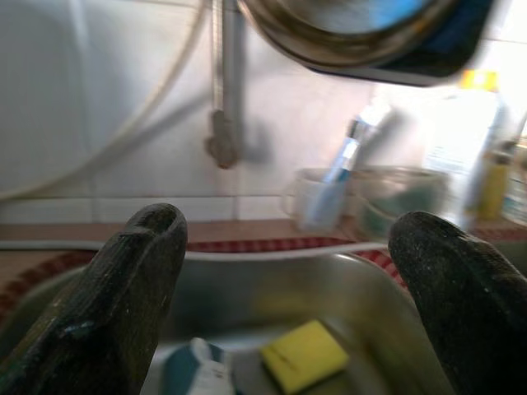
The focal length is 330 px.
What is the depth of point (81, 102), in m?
0.393
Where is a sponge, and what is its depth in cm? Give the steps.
Position in the image: (303, 355)
Endpoints: (272, 374), (335, 340)
Apparent span = √((335 - 272)² + (374 - 340)²) = 72 px
True span ≈ 9.6 cm
Depth = focal length × true span / apparent span = 330 × 9.6 / 72 = 44.0 cm
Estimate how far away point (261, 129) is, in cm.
45.4
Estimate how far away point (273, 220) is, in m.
0.498
